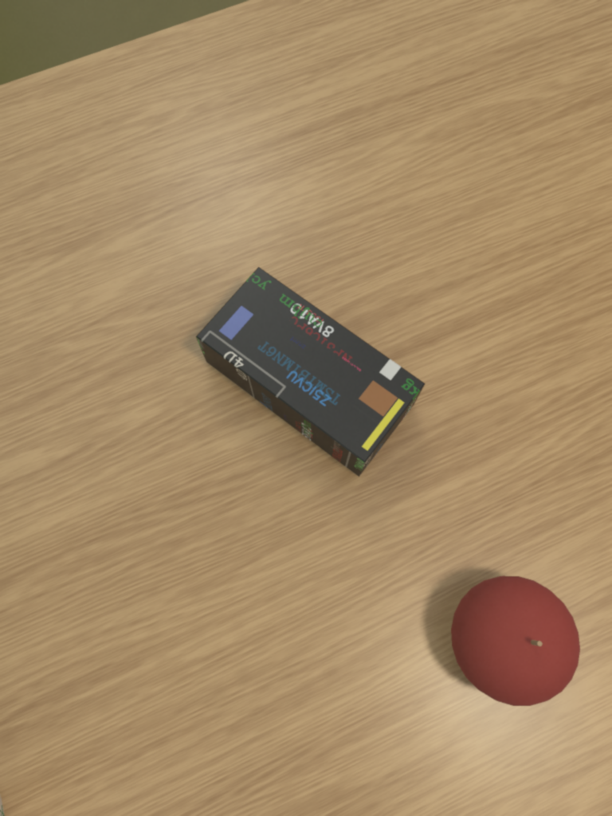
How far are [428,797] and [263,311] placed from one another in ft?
1.03

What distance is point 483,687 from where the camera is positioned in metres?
0.34

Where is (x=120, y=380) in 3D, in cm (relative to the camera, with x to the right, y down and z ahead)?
(-13.3, -2.0, 44.4)

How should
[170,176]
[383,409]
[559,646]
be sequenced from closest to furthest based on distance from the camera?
[559,646] < [383,409] < [170,176]

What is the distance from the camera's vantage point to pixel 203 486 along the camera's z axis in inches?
16.58

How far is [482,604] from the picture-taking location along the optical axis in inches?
13.69

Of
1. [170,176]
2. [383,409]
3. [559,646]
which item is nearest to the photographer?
[559,646]

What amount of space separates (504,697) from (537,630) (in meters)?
0.04

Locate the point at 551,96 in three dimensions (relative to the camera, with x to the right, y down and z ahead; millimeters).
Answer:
(204, -260, 517)

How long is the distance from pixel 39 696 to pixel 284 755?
155 millimetres

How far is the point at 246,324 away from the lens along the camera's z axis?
40.5cm

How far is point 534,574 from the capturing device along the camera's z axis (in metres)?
0.40

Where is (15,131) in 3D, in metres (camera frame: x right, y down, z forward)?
(-0.238, -0.227, 0.508)

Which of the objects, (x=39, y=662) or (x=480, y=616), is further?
(x=39, y=662)

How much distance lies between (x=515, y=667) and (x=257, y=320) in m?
0.25

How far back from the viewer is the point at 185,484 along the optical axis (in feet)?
1.38

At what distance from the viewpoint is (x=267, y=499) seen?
418 mm

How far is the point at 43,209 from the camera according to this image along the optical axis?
1.595 ft

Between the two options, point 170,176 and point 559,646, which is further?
point 170,176

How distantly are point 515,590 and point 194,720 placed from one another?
0.21 m

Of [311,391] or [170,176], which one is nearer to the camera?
[311,391]

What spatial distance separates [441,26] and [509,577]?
1.528 feet

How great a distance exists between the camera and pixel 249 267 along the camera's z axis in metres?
0.47
